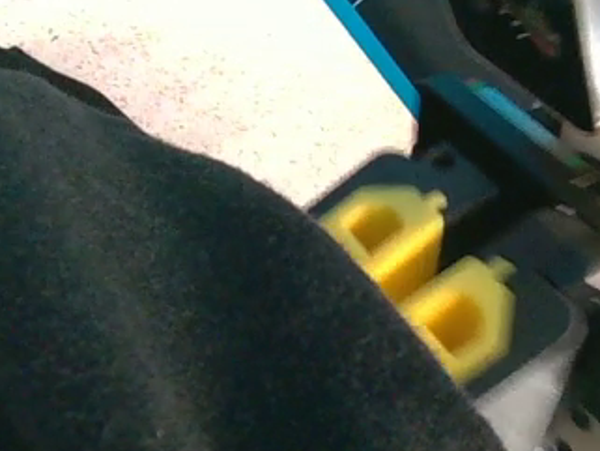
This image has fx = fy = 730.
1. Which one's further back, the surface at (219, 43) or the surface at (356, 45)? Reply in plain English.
The surface at (356, 45) is more distant.
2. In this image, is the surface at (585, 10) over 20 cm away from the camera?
No.
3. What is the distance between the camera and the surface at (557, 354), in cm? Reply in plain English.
It's 11.9 cm away.
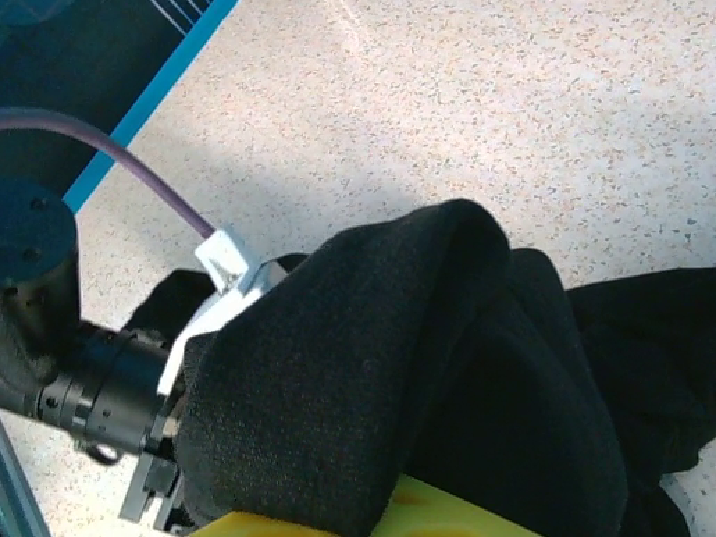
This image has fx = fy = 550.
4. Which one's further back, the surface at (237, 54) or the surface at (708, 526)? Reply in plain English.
The surface at (237, 54) is more distant.
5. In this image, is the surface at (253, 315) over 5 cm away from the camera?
Yes.
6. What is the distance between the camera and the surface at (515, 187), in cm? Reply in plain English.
It's 37.4 cm away.
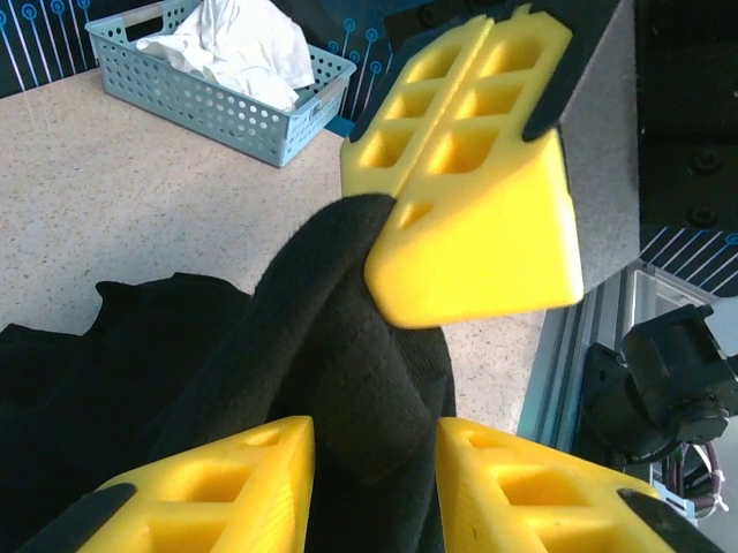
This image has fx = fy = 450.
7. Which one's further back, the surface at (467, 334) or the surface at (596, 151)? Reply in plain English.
The surface at (467, 334) is more distant.
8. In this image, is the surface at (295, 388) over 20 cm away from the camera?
No.
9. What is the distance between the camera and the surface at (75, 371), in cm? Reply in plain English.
It's 29.4 cm away.
